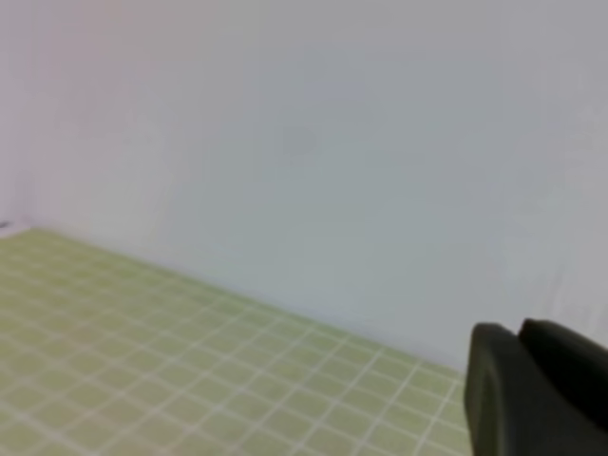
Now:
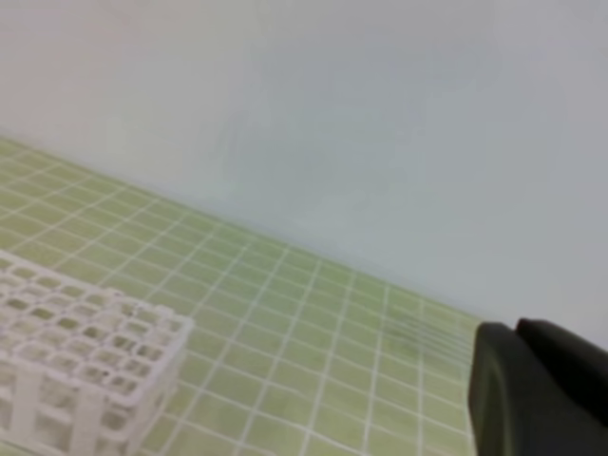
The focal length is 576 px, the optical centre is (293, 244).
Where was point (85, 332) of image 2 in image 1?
out of view
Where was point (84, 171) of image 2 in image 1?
[371, 349]
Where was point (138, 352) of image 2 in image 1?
out of view
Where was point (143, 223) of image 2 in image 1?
[457, 423]
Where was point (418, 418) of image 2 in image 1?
out of view
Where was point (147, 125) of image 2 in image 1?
[438, 295]
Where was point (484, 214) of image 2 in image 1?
out of view
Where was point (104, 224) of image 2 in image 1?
[416, 432]
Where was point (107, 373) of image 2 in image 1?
out of view
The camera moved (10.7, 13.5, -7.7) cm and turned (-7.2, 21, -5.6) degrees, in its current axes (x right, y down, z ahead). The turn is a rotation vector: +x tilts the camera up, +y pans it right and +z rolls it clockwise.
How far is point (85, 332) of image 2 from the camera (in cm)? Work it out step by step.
Same point in image 1: out of view, so can't triangulate
Depth by eye ~ 40.1 cm
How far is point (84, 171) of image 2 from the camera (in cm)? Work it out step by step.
Same point in image 1: (371, 349)
Lens distortion: small
With the camera's turn undone = (371, 349) rotated by (7.2, -21, 5.6) degrees = (150, 273)
Disparity in y = 273 - 171 = 102 px
Pixels from centre = 273 - 244 = 29 px
Depth = (focal length * move down - pixels from centre * move ahead) / disparity = (576 * 13.5 - 29 * (-7.7)) / 102 = (7776 - (-223.3)) / 102 = 7999.3 / 102 = 78.4 cm
